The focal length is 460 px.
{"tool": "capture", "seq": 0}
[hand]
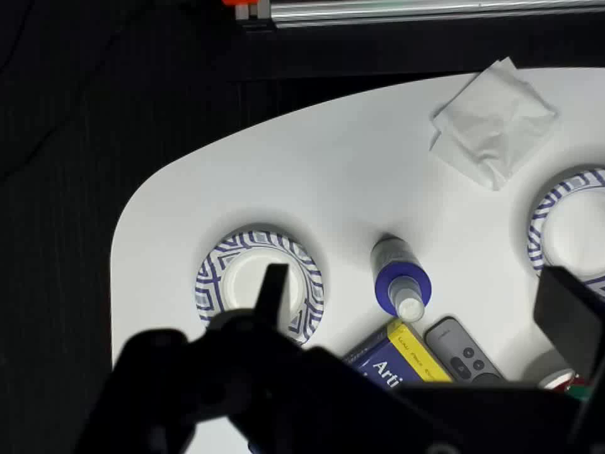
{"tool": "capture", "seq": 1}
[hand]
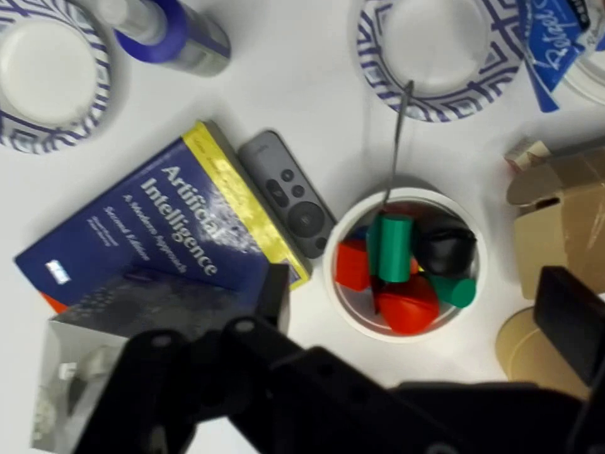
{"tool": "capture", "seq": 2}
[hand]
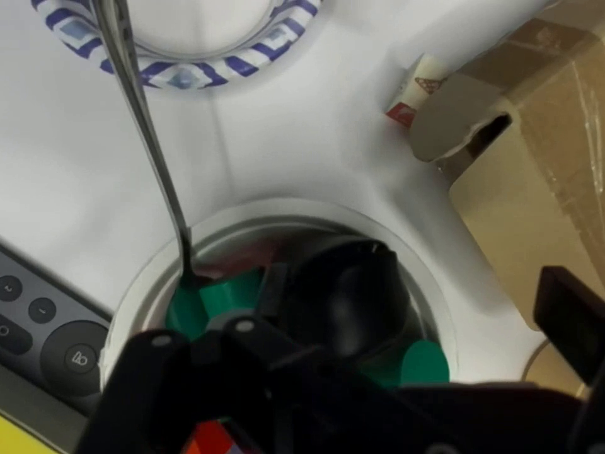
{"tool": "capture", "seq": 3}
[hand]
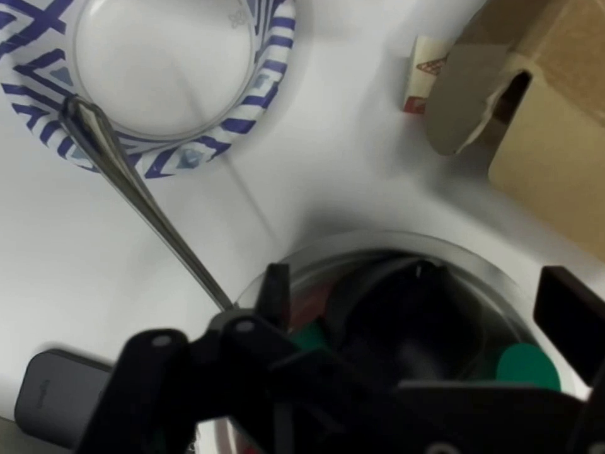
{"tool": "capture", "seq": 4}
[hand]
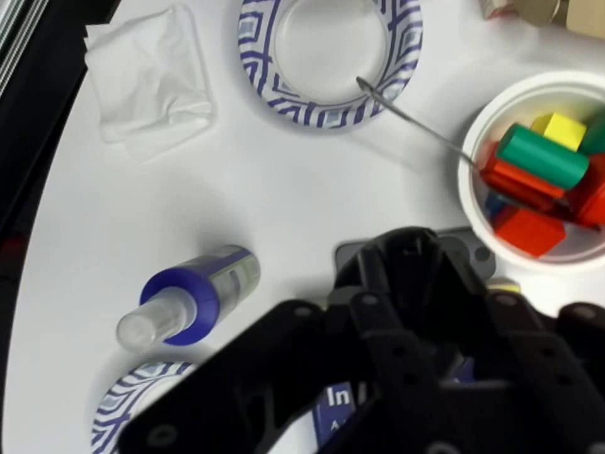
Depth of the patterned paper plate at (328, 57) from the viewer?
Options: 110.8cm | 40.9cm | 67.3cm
40.9cm
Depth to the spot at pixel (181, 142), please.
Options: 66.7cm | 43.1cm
43.1cm
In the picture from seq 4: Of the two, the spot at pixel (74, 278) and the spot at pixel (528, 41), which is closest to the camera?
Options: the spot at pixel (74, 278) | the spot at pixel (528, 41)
the spot at pixel (528, 41)
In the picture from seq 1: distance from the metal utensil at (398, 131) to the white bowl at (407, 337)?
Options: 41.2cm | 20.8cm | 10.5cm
20.8cm
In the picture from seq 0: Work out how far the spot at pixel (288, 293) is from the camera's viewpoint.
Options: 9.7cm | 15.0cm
15.0cm
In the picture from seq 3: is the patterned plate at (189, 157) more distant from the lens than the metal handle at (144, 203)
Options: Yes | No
Yes
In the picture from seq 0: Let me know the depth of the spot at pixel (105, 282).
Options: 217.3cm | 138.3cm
138.3cm
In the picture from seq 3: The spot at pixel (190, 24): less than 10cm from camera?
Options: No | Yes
No
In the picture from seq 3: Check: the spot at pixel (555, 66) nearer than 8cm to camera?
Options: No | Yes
No
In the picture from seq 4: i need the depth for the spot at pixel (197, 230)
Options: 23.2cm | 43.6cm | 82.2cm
43.6cm
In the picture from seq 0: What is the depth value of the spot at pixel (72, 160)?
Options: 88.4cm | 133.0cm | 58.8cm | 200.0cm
133.0cm
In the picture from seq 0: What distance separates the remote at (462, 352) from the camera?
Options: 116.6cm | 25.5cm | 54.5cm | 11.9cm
54.5cm
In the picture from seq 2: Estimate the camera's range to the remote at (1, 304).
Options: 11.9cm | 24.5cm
24.5cm
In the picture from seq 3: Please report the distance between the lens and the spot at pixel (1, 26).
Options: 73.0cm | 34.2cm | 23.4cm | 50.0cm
23.4cm
